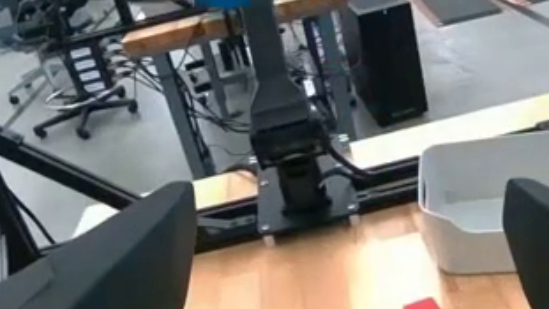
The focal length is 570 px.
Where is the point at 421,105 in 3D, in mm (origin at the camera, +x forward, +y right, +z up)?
(2524, 664, 225)

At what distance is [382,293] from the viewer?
0.577 metres

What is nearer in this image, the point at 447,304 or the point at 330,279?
the point at 447,304

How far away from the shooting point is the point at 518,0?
3509 mm

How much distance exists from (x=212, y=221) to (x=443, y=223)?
30.4 cm

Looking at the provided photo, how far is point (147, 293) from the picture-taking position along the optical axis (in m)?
0.083

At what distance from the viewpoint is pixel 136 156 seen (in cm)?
280.4

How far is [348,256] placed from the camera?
0.638 meters

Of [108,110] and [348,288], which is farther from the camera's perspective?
[108,110]

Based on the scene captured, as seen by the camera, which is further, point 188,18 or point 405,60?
point 405,60

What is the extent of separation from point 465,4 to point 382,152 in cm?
323.0

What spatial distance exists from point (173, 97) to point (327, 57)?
1.953 feet

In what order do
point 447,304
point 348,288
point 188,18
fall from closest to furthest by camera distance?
point 447,304, point 348,288, point 188,18

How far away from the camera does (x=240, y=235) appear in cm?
70.9

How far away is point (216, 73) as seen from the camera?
267.4 centimetres

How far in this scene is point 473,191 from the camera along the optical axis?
2.070 feet

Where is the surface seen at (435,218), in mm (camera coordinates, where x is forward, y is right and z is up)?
(542, 154, -60)

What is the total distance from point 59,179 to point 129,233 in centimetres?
62.9

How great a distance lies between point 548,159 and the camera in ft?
1.972

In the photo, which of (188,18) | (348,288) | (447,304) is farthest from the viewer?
(188,18)

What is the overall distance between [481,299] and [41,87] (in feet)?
12.516

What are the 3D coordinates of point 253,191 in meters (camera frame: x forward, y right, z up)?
(0.804, -0.028, -0.050)
